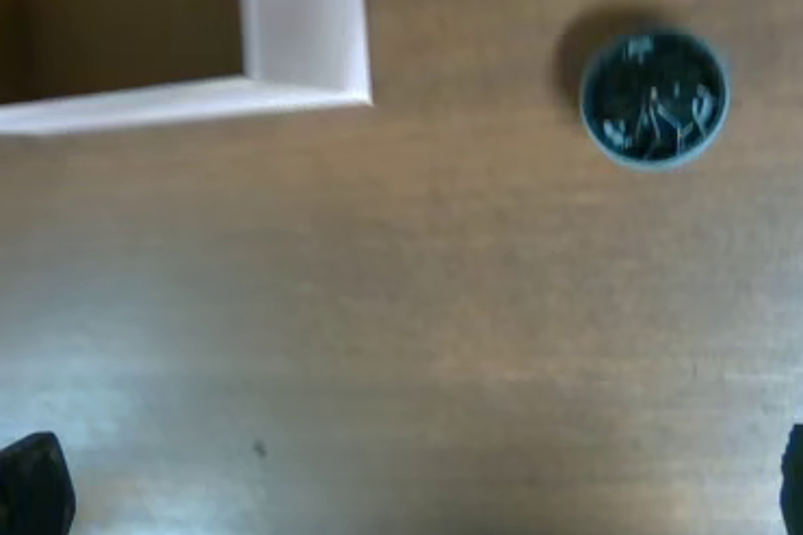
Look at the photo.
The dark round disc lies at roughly 258 mm from the camera.
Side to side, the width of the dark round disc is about 53 mm.
